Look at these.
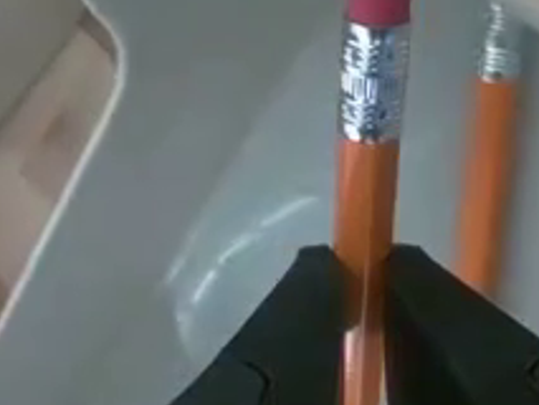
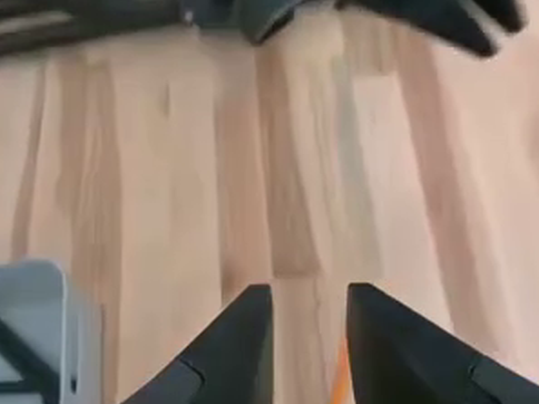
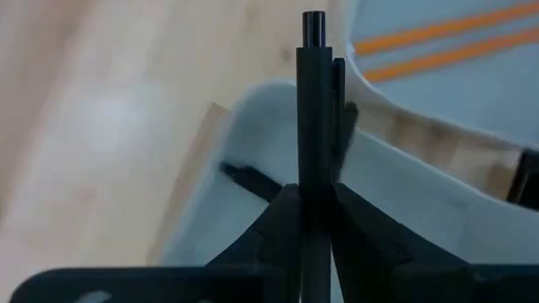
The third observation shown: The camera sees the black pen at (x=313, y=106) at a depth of 0.09 meters.
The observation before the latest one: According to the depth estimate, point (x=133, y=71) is 0.60 meters from the camera.
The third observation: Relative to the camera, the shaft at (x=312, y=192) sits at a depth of 0.10 meters.
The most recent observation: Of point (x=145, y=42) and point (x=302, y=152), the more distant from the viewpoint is point (x=145, y=42).
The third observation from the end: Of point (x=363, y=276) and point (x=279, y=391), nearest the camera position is point (x=279, y=391).
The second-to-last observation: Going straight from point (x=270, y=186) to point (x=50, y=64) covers 0.29 meters.
